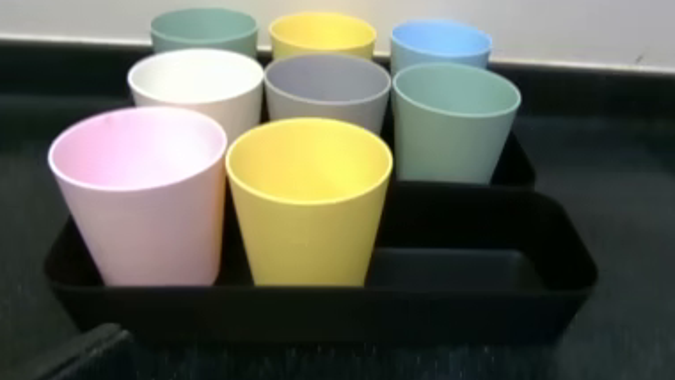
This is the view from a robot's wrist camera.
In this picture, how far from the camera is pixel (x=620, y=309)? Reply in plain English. The depth is 31.0 centimeters.
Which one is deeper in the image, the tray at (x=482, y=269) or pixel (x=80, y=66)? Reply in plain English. I'd go with pixel (x=80, y=66).
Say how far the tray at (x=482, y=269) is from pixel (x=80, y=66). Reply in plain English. Just about 35.6 centimeters.
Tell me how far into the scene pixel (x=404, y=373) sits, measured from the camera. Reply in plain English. Its depth is about 27.0 centimeters.
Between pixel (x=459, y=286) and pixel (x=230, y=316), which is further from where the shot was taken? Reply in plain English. I'd go with pixel (x=459, y=286).
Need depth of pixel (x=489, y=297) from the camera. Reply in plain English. About 26.1 centimeters from the camera.
